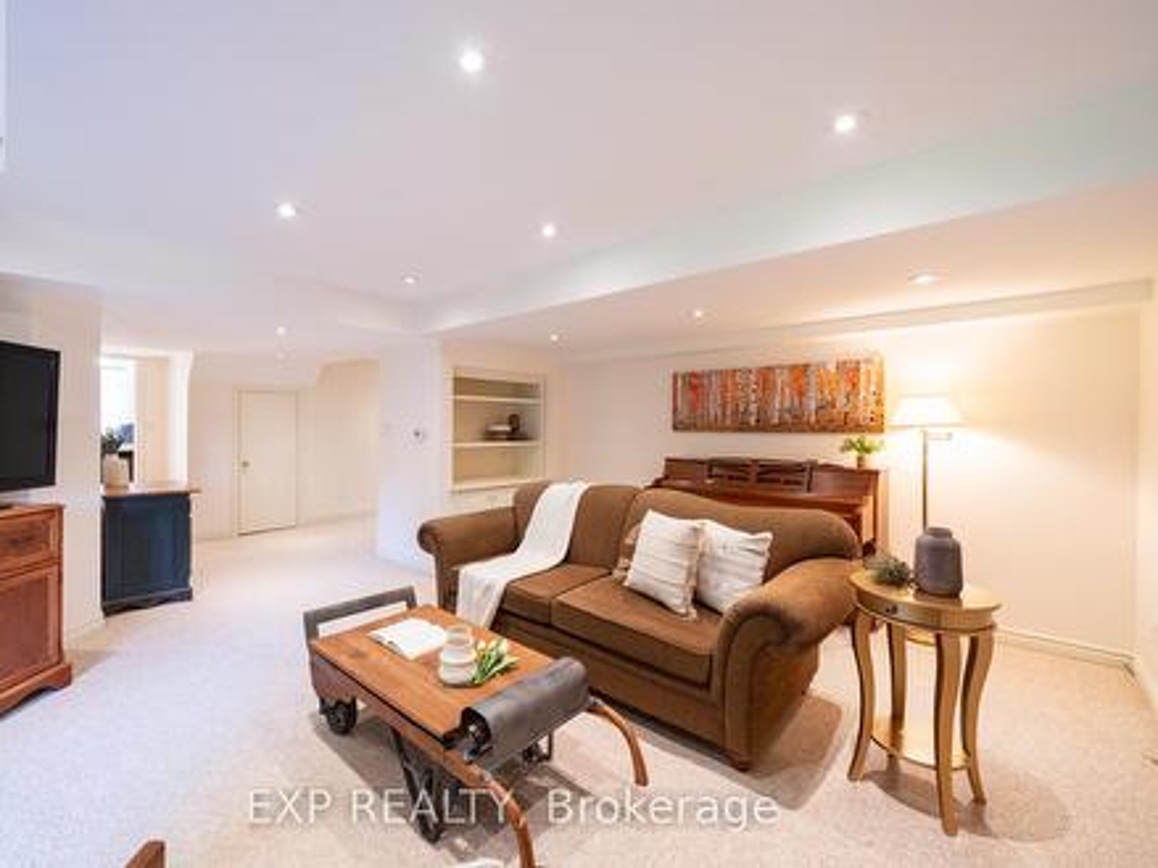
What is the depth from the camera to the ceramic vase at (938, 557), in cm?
189.3
